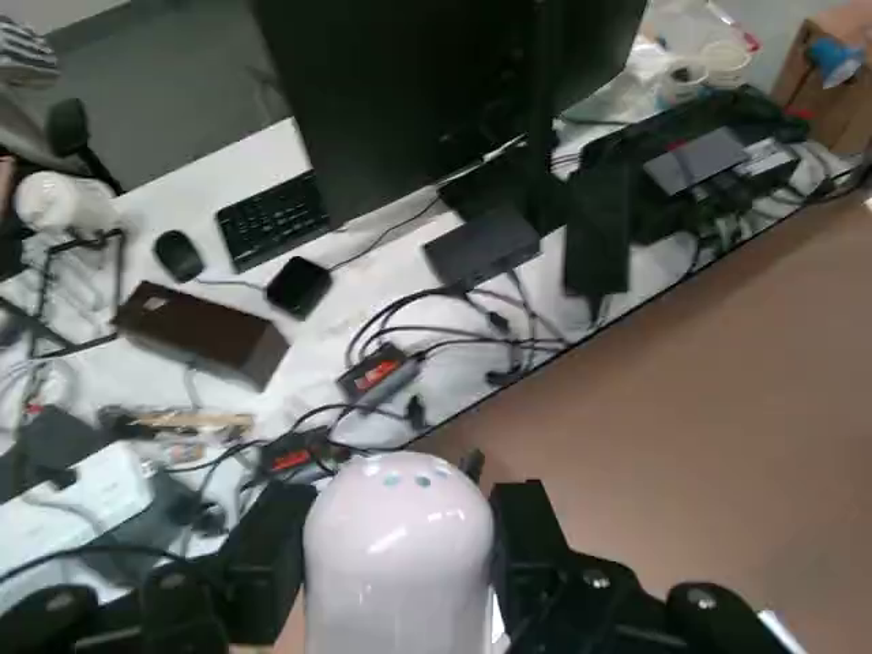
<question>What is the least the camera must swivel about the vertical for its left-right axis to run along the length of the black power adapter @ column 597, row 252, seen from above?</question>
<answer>81 degrees</answer>
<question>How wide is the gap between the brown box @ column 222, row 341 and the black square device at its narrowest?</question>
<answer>43 mm</answer>
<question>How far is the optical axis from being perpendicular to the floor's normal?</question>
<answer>57 degrees</answer>
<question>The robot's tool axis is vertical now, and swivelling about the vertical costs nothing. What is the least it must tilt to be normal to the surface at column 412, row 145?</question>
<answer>84 degrees</answer>
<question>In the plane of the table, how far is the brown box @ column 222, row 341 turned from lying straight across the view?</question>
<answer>22 degrees</answer>
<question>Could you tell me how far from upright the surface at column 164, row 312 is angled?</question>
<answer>88 degrees</answer>
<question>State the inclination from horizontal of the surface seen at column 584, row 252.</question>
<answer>27 degrees</answer>
